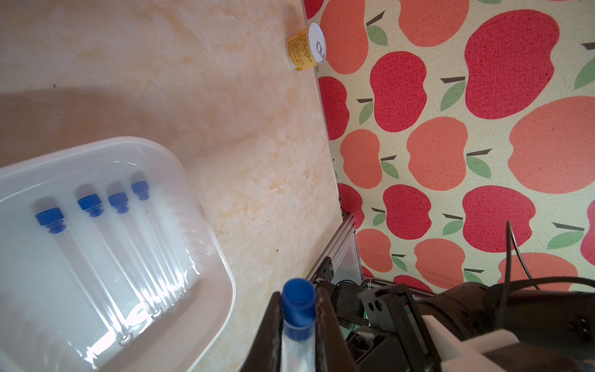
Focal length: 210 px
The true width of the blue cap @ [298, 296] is 1.3 cm.
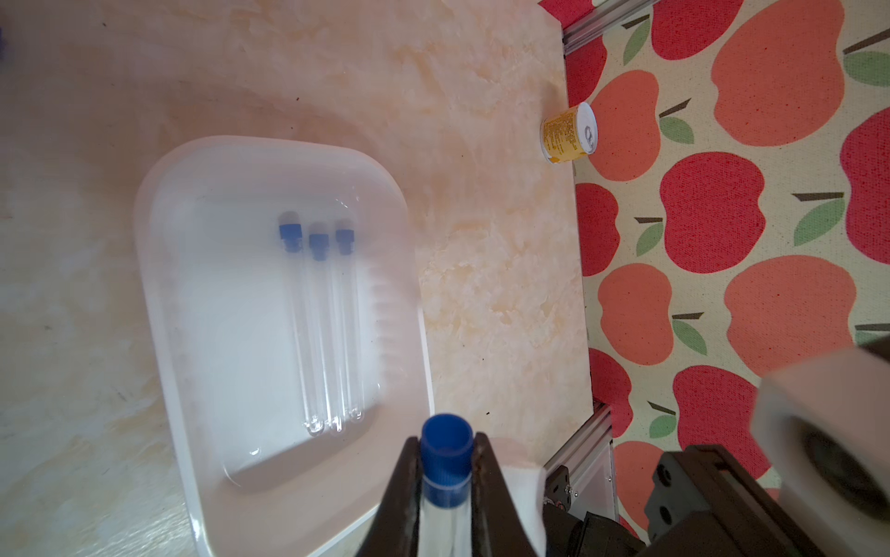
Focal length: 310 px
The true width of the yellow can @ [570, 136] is 9.3 cm.
